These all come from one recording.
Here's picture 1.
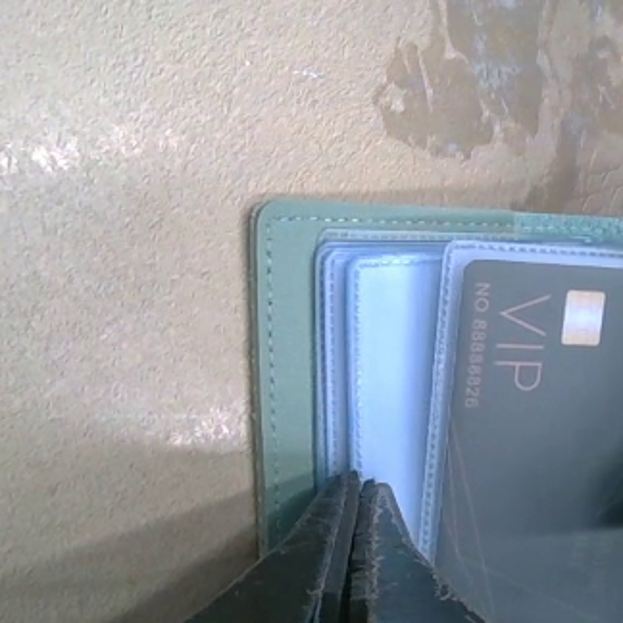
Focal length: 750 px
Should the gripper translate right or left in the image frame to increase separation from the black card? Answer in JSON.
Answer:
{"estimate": "left"}
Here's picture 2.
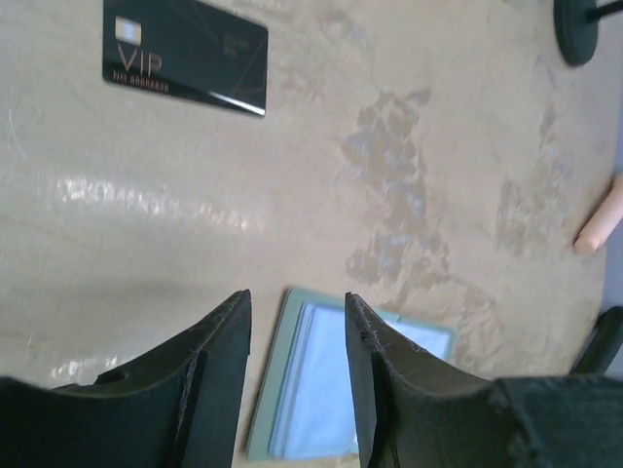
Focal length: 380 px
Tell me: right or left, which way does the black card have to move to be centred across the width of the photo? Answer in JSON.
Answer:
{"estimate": "right"}
